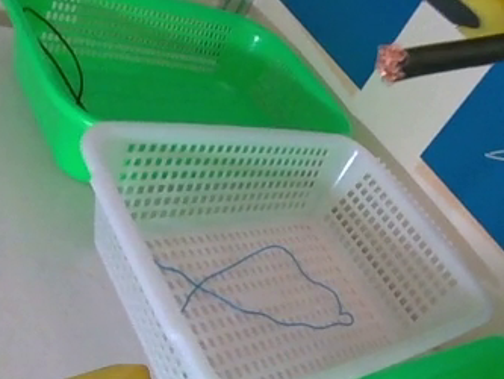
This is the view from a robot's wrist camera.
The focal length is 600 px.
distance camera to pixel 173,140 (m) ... 0.532
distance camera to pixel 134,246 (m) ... 0.409
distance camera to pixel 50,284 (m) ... 0.490
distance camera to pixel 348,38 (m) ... 0.767
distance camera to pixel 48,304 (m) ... 0.476
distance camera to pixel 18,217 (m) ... 0.525
